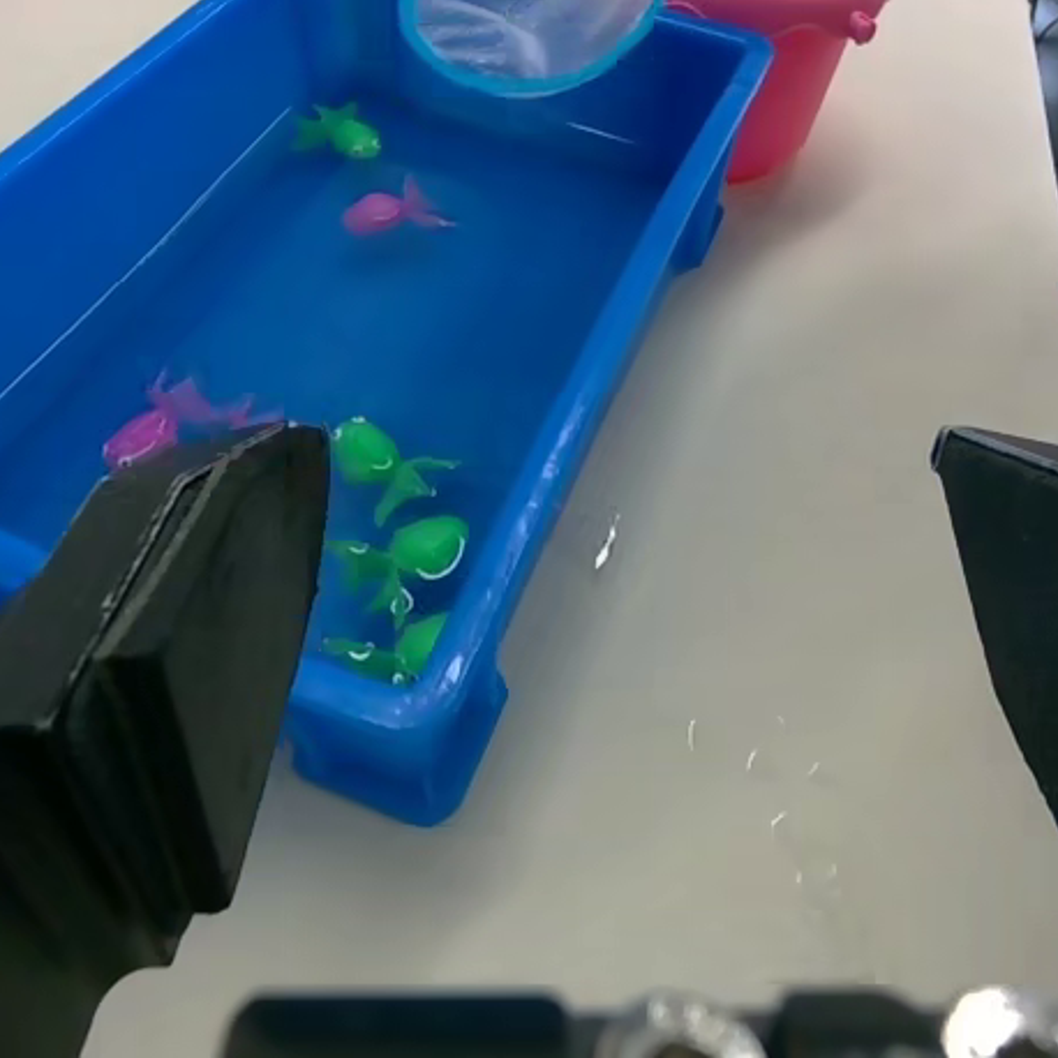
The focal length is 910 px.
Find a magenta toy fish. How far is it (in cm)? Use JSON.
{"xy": [197, 410], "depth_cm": 28.5}
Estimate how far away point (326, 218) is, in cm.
34.8
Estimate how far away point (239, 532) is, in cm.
7.0
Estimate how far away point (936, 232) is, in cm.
41.4
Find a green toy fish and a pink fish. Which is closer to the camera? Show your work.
Green toy fish: at (366, 458), depth ≈ 27.7 cm
Pink fish: at (377, 213), depth ≈ 34.2 cm
Compare the depths: 27.7 < 34.2
Closer: green toy fish
